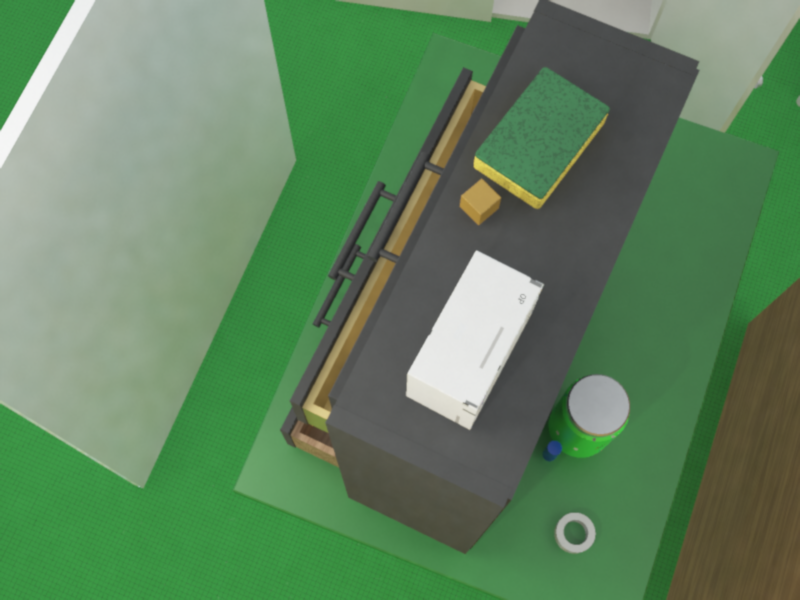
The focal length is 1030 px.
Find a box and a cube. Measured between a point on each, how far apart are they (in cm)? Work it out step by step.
Box: pixel (472, 339), depth ≈ 83.4 cm
Cube: pixel (480, 201), depth ≈ 93.1 cm
Difference in the image plane ≈ 12.1 cm
Depth difference = 93.1 − 83.4 = 9.7 cm
Straight-line distance = √(difference in the image plane² + depth difference²) = √(12.1² + 9.7²) = 15.5 cm
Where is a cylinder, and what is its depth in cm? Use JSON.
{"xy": [552, 451], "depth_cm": 132.6}
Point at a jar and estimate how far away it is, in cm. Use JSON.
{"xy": [589, 415], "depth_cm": 124.7}
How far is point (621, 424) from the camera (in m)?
1.244
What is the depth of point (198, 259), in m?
1.853
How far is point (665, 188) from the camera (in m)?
1.497
